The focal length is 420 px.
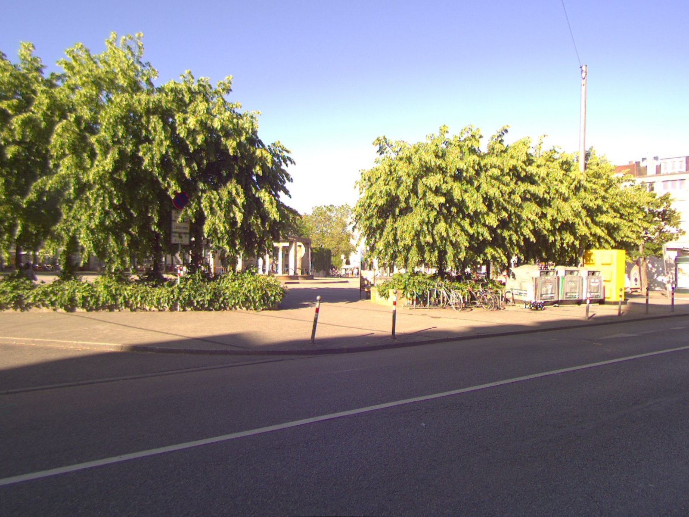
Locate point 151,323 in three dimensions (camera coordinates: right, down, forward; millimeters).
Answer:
(-4716, 1521, 10264)

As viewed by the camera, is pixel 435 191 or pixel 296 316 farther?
pixel 435 191

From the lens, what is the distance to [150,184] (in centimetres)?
1260

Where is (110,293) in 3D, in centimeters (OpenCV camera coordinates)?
(-713, 102, 1277)

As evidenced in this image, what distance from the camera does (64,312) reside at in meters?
11.6

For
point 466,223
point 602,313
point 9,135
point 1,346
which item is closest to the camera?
point 1,346

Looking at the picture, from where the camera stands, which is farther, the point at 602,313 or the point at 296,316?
the point at 602,313

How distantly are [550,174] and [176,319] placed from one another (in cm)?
1620

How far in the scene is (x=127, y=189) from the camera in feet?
41.0

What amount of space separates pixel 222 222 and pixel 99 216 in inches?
138

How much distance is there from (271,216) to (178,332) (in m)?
6.13

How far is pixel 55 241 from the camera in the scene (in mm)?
11710

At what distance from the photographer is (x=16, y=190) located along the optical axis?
11716 millimetres

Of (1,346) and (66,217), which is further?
(66,217)

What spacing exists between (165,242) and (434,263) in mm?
10625

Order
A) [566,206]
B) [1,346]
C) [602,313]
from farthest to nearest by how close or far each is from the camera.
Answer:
[566,206] → [602,313] → [1,346]

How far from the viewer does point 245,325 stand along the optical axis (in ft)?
34.0

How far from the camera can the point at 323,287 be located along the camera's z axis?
23.7m

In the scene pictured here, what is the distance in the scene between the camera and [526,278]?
1718cm

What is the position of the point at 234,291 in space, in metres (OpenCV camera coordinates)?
(-3.59, 1.05, 13.74)

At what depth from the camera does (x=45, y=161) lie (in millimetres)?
11857

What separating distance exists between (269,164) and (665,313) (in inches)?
601

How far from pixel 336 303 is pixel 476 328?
20.3ft
